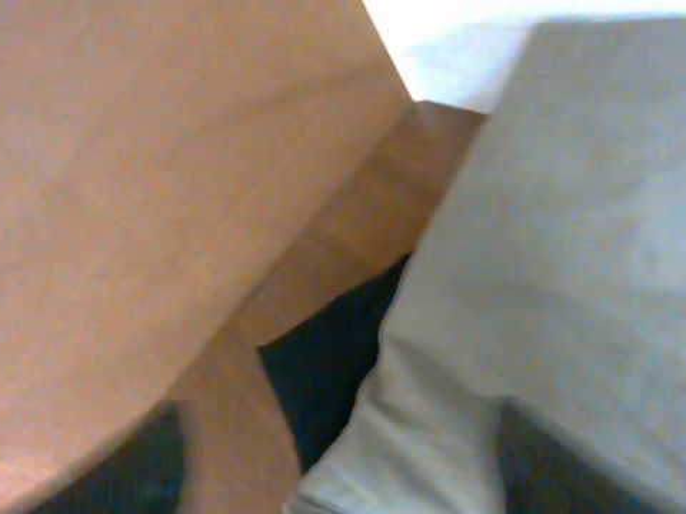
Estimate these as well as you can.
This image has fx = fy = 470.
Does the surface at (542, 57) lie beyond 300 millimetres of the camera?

Nope

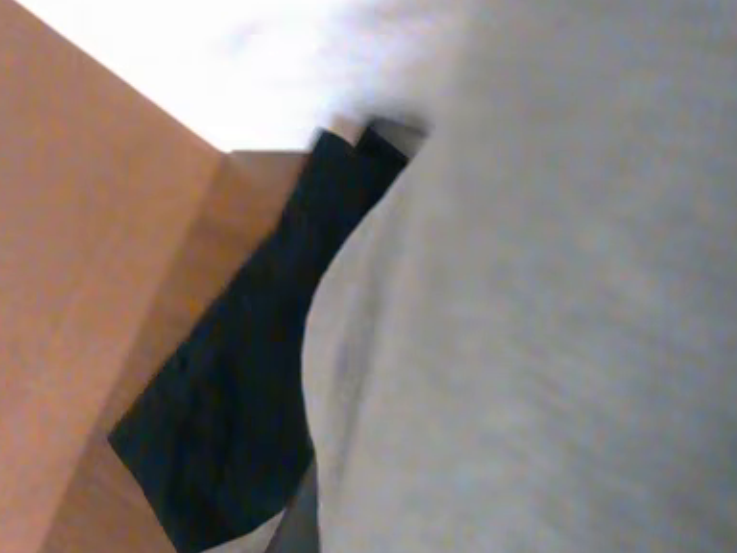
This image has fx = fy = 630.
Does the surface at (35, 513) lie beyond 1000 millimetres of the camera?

Nope

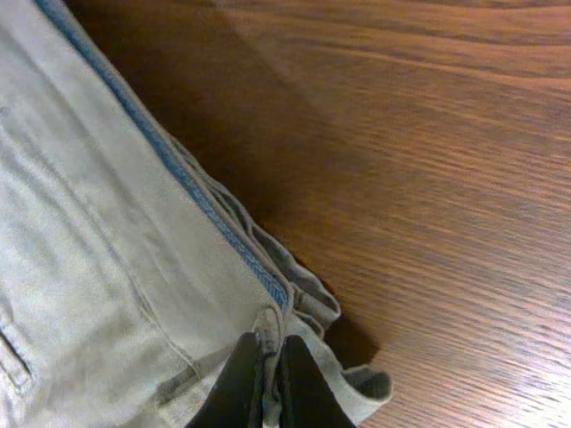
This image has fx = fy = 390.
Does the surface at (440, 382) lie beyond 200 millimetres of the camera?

Nope

